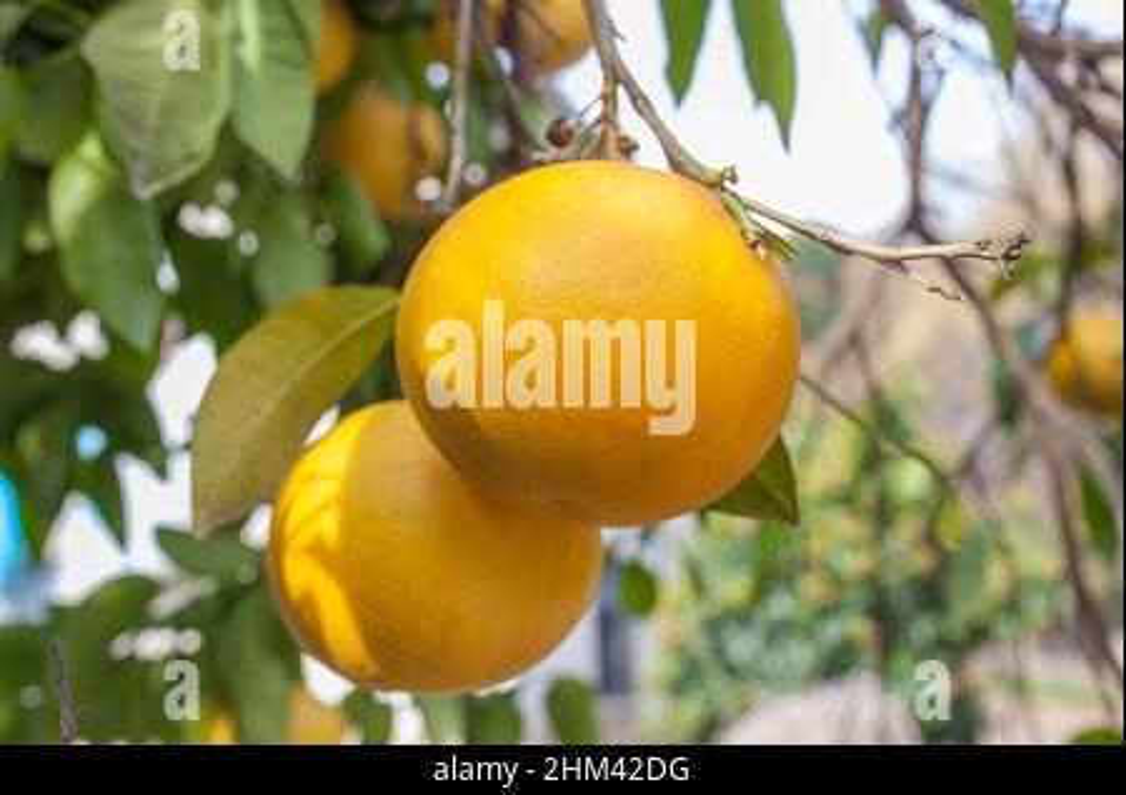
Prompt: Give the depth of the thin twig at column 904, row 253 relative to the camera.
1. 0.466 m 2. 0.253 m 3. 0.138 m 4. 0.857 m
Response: 1

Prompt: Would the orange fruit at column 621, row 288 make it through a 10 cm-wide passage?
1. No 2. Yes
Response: 2

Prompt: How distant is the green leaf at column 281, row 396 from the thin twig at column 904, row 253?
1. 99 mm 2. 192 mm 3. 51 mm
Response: 2

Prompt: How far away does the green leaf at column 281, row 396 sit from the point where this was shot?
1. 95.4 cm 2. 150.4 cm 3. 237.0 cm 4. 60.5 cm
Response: 4

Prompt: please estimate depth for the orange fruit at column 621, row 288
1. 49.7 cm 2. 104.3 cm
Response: 1

